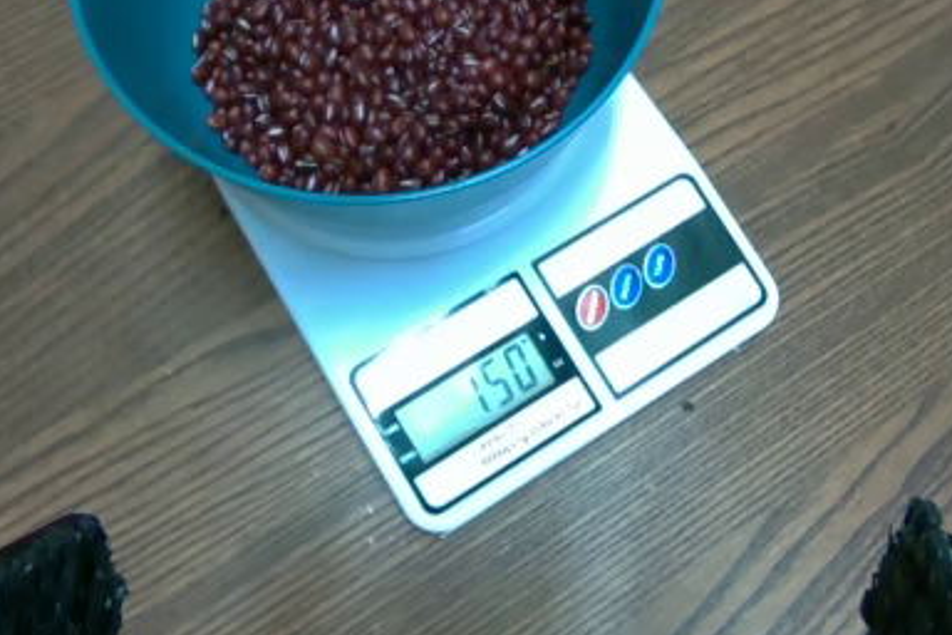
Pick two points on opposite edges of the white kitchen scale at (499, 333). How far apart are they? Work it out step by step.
Physical size ≈ 15.2 cm
Opposite edges: (320, 365), (687, 148)
Apparent size = √((687 - 320)² + (365 - 148)²) = 426 px
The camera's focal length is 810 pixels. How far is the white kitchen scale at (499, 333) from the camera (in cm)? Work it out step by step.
Distance from the camera = focal length × physical size / apparent size = 810 × 15.2 / 426 = 28.9 cm
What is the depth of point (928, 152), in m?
0.324
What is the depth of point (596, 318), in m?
0.281
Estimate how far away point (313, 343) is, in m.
0.273
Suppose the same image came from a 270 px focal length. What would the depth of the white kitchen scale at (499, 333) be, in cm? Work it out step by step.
Distance from the camera = focal length × physical size / apparent size = 270 × 15.2 / 426 = 9.6 cm
